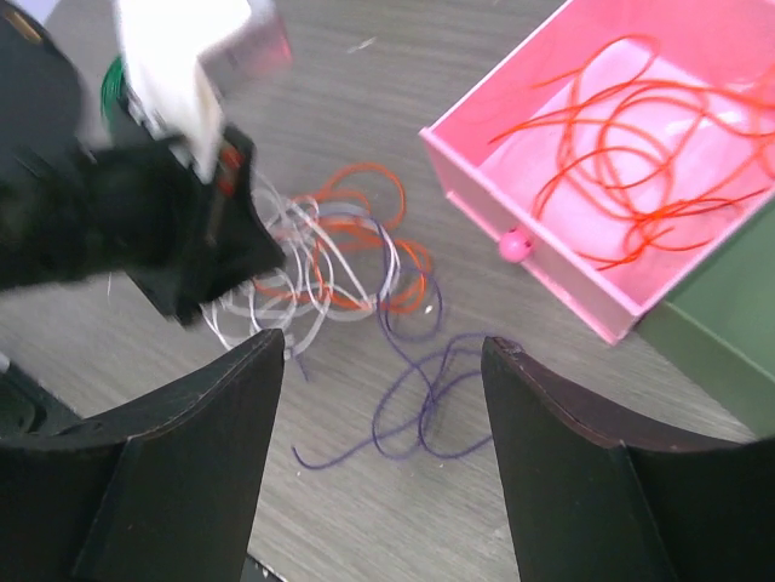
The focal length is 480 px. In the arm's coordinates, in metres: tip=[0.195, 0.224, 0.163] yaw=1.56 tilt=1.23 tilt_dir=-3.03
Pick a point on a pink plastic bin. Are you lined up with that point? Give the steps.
Pink plastic bin: at (717, 43)
Where the gripper would land if lowered straight down: (461, 399)
Offset right in the picture ~ 0.161 m
Offset up in the picture ~ 0.191 m
Picture right, in the arm's axes = (cos(yaw), sin(yaw)) = (cos(1.56), sin(1.56)) = (0.011, 1.000)
Picture up, in the arm's axes = (-sin(yaw), cos(yaw)) = (-1.000, 0.011)
Move = offset right * picture right + offset up * picture up = 0.161 * (0.011, 1.000) + 0.191 * (-1.000, 0.011) = (-0.189, 0.163) m
New position = tip + move = (0.195, 0.224) + (-0.189, 0.163) = (0.006, 0.387) m
Distance to move = sqrt((-0.189)**2 + 0.163**2) = 0.250 m
Lined up (within 0.02 m)? 0.250 >= 0.02, so no
